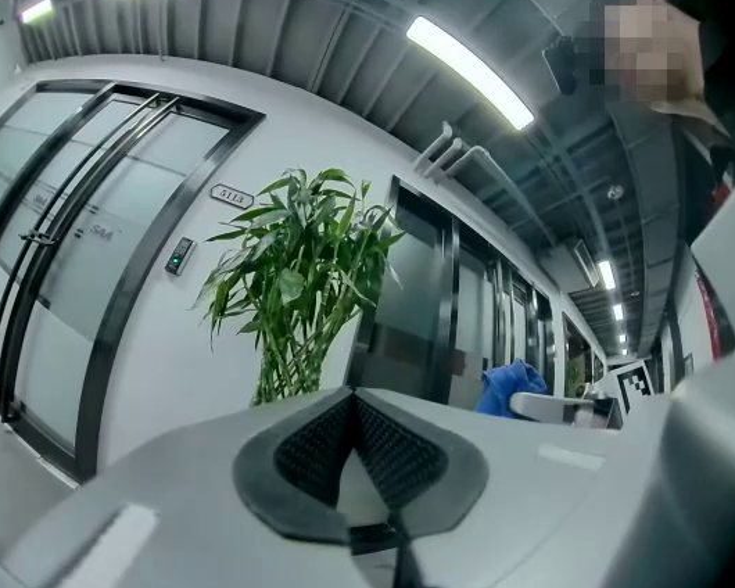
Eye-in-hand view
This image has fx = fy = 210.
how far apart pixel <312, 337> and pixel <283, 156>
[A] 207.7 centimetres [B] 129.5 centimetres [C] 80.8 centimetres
B
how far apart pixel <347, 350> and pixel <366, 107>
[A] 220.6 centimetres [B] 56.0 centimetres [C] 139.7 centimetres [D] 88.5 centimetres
A
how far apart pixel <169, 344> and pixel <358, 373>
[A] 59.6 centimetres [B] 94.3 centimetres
B
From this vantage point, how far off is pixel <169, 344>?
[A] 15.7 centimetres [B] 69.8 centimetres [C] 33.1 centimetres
B
